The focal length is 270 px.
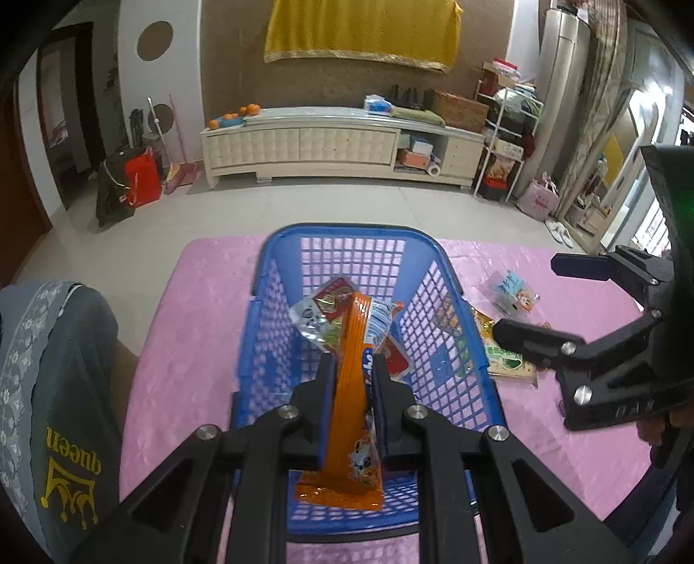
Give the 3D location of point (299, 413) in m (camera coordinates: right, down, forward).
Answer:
(-0.016, 0.037, 0.074)

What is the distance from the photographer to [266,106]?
1319mm

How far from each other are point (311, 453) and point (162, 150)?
6.417ft

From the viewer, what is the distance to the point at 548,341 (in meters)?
0.09

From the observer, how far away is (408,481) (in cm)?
20.2

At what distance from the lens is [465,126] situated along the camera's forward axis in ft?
4.18

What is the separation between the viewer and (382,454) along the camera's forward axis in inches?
2.53

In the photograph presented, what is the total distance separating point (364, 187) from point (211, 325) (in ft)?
4.27

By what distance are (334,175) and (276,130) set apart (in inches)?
16.71

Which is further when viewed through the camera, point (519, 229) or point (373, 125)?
point (519, 229)

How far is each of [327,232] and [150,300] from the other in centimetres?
94.9

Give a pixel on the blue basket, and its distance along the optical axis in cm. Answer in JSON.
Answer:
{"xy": [277, 242], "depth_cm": 23.7}

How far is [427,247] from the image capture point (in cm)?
25.7

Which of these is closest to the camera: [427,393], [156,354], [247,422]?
[247,422]

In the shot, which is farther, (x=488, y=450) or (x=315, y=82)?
(x=315, y=82)

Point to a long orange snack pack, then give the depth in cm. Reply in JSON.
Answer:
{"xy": [354, 417], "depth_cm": 9.2}

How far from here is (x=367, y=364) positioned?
106 millimetres

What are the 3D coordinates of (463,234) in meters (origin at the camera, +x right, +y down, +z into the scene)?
(0.567, -0.284, 1.242)

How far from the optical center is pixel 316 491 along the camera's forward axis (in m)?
0.08
